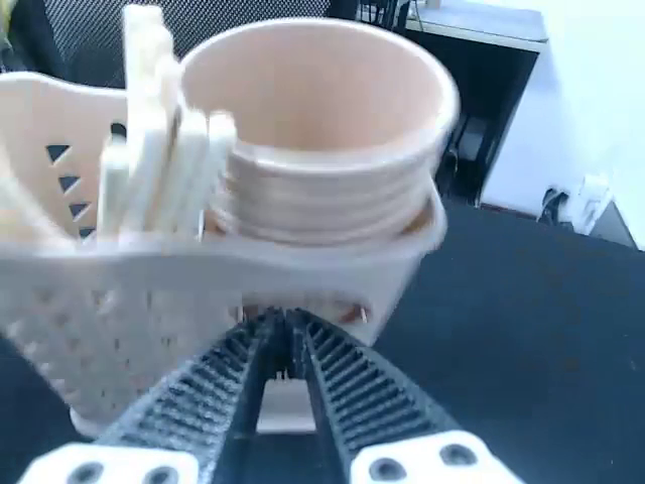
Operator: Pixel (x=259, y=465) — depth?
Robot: 0.22 m, roughly.
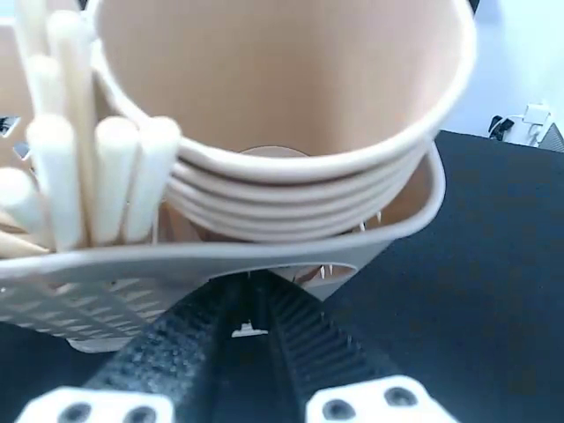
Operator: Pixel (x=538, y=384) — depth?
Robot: 0.21 m, roughly.
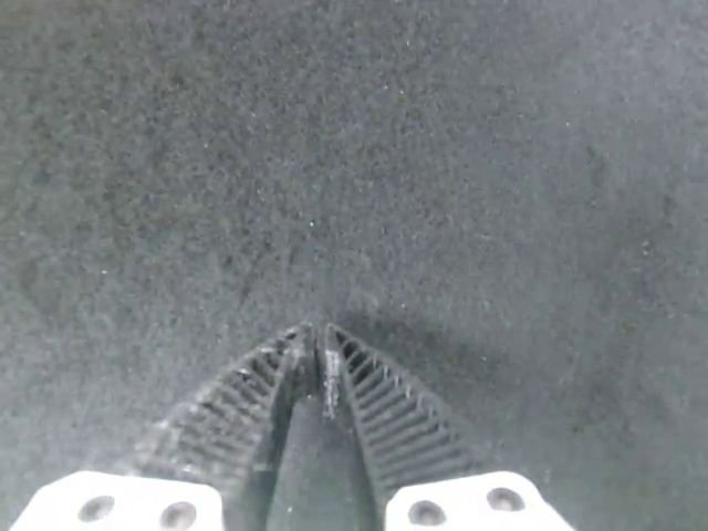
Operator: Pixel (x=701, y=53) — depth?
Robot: 0.15 m, roughly.
